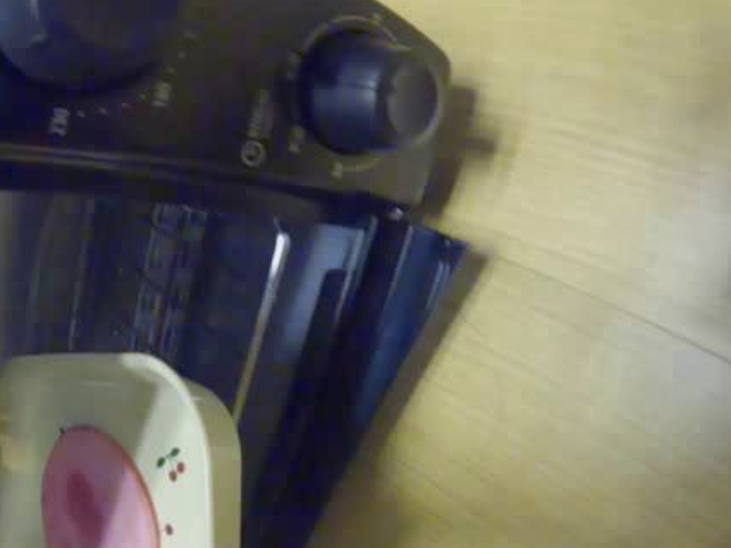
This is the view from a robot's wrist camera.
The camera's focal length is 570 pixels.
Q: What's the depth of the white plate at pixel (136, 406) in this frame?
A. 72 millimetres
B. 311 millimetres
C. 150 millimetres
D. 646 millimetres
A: C
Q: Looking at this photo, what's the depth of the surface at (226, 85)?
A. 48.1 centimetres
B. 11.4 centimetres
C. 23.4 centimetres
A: B
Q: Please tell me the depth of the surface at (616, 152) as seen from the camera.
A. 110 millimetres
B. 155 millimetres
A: B
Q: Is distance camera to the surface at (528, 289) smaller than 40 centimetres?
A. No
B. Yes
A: B
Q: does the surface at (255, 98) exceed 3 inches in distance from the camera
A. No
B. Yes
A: B
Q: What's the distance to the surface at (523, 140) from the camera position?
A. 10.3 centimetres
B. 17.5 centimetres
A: B
